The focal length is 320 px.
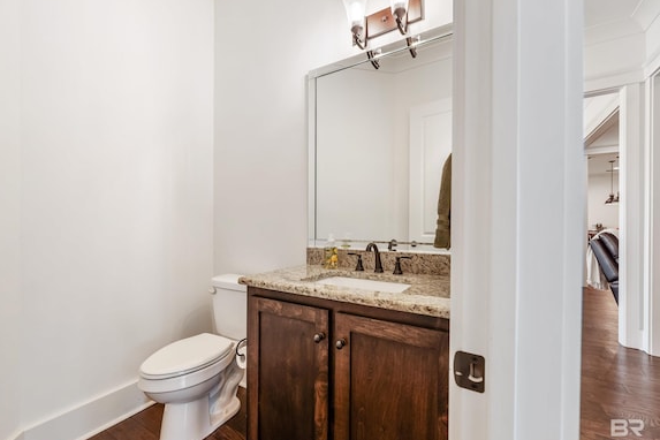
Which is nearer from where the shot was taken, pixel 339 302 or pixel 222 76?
pixel 339 302

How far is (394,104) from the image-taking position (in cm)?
181

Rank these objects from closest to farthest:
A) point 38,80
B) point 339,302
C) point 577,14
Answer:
point 577,14 → point 339,302 → point 38,80

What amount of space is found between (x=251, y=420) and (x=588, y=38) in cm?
338

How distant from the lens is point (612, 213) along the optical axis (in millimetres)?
7750

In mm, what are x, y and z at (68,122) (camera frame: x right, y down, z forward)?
(-1322, -491, 1597)

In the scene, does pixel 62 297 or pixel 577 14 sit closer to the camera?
pixel 577 14

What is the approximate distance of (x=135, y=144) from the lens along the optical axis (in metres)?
1.89

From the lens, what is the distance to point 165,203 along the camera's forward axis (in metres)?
2.06

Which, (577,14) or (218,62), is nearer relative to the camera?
(577,14)

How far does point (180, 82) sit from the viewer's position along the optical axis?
2.16 m

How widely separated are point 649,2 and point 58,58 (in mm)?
3568

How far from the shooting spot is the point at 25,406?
1.43 meters

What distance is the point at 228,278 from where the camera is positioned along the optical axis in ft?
6.86

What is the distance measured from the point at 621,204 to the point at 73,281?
12.7 feet

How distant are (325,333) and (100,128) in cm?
163

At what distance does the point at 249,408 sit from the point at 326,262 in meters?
0.83

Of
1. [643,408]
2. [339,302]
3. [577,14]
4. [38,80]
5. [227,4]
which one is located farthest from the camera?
[227,4]

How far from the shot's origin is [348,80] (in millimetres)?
1905

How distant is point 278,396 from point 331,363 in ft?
1.07

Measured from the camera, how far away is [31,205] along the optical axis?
1.46 m

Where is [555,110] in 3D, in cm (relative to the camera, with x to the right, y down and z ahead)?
(31, -15, 45)

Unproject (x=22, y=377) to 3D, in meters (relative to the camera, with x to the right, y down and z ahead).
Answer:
(-1.40, 0.72, 1.42)
